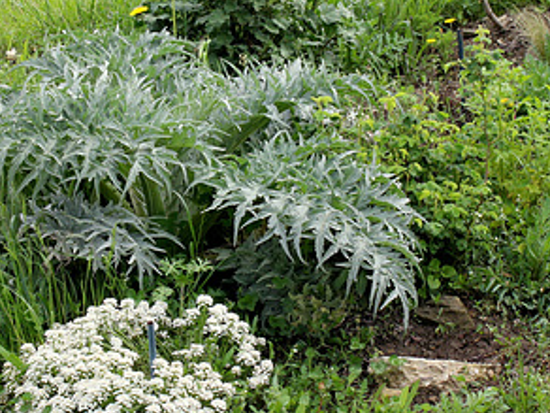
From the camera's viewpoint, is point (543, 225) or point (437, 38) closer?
point (543, 225)

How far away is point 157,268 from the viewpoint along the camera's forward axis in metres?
2.84

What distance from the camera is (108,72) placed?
3.33m

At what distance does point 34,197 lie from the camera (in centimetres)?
293

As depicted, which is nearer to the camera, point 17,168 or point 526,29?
point 17,168

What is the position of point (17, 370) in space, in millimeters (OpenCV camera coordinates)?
(-845, 536, 2614)

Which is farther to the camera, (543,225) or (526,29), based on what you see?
(526,29)

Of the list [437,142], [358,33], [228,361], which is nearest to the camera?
[228,361]

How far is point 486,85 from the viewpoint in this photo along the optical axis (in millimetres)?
3606

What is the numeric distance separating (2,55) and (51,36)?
0.44 meters

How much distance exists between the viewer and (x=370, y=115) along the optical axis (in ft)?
11.0

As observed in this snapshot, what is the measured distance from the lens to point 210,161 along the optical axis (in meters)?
2.86

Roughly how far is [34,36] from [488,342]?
10.9ft

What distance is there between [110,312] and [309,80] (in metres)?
1.32

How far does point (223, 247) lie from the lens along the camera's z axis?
10.3 feet

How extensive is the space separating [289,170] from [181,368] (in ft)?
2.63

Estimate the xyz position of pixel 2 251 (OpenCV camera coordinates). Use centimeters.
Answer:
(-107, 17, 309)

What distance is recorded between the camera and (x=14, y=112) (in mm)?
2904

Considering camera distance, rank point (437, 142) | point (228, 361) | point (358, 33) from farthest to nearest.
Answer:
point (358, 33), point (437, 142), point (228, 361)

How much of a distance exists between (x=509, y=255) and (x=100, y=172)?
1.67 m

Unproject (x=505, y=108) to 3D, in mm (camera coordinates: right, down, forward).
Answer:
(1038, -441, 3422)

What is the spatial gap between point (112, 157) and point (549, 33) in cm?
269

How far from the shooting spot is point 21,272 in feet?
9.39
